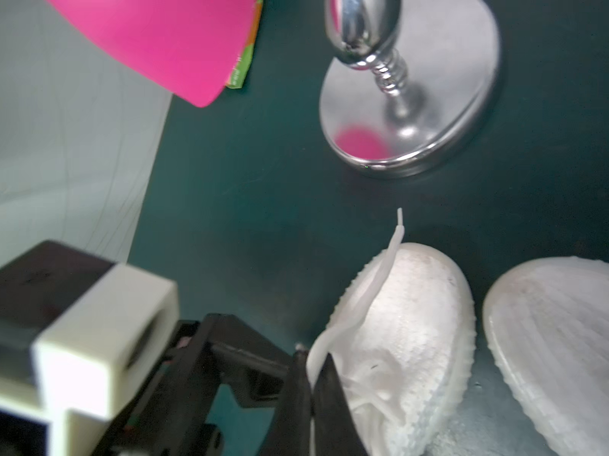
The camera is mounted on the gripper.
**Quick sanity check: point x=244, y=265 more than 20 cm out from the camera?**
Yes.

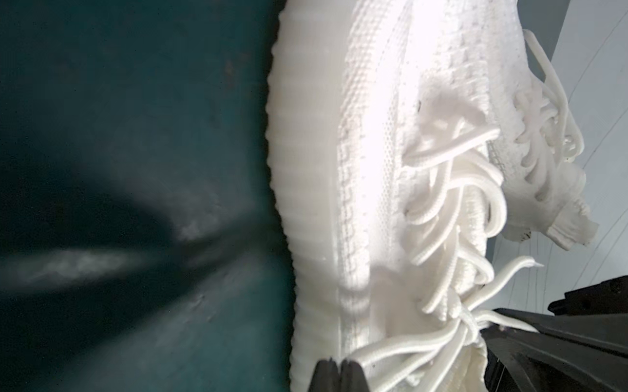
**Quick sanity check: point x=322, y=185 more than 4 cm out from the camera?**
Yes.

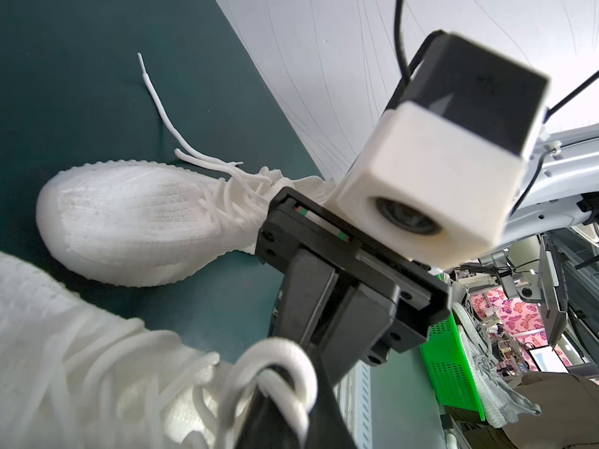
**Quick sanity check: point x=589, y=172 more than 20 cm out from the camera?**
Yes.

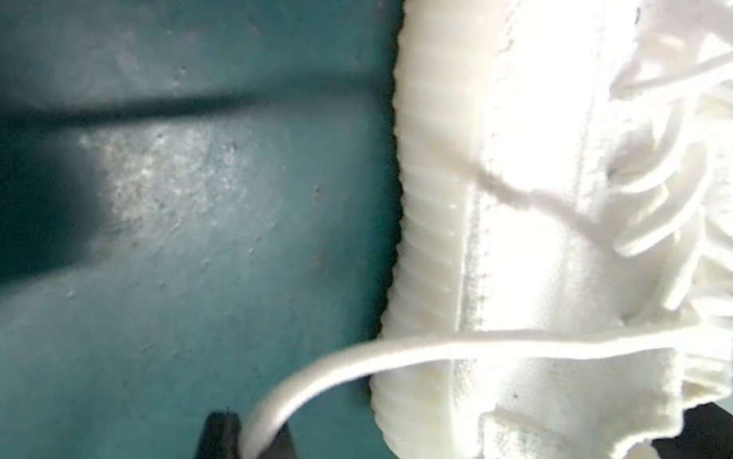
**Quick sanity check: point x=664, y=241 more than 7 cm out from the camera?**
Yes.

